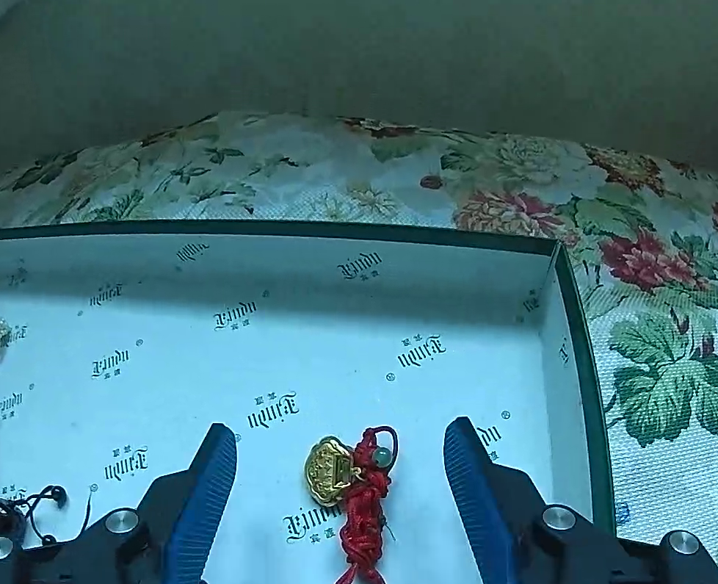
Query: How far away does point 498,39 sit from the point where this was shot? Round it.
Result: Depth: 13 in.
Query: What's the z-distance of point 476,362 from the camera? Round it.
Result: Maybe 6 in.
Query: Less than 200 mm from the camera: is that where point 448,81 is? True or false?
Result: false
